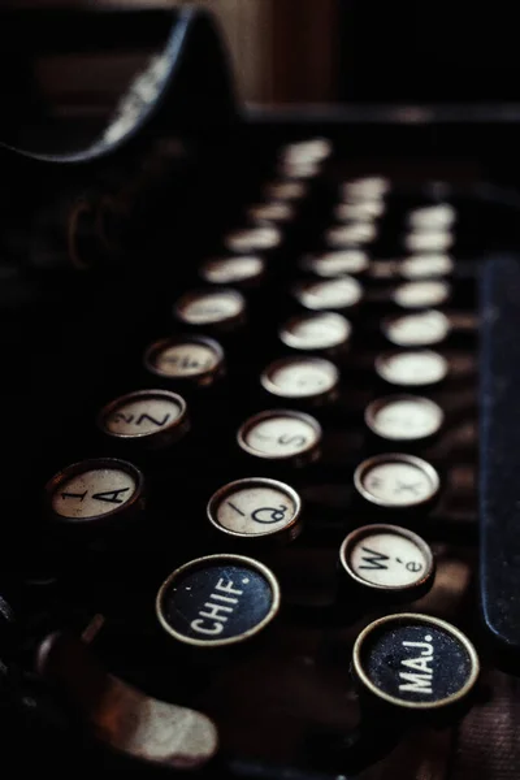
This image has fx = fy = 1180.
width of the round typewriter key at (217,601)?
0.6 in

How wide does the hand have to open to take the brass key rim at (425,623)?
0.6 in

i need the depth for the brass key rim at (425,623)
5.8 in

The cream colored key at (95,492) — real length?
0.5 in

